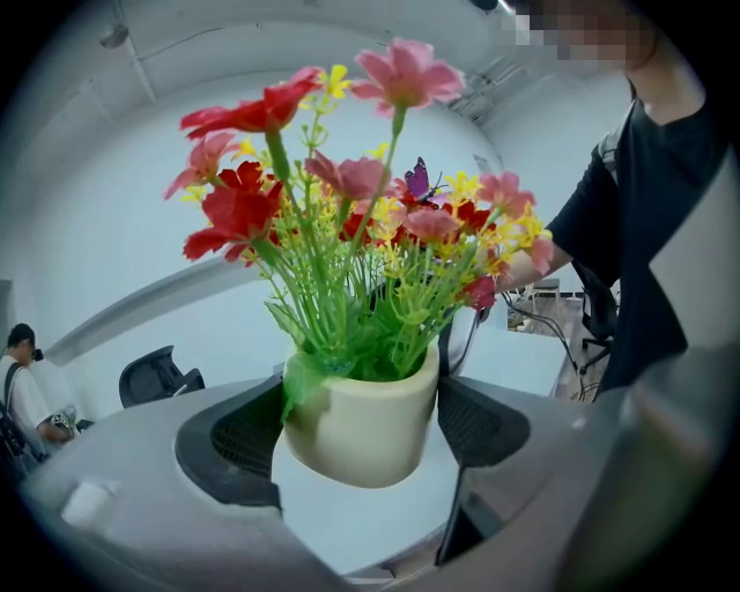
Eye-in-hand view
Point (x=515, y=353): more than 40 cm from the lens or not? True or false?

True.

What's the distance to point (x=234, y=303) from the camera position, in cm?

The camera is 85.4 cm from point (x=234, y=303).

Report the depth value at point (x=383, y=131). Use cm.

About 109.5 cm from the camera.

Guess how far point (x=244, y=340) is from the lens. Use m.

The camera is 0.866 m from point (x=244, y=340).

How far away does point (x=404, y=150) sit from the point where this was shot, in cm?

Roughly 116.6 cm from the viewpoint.

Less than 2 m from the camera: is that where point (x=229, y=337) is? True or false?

True.

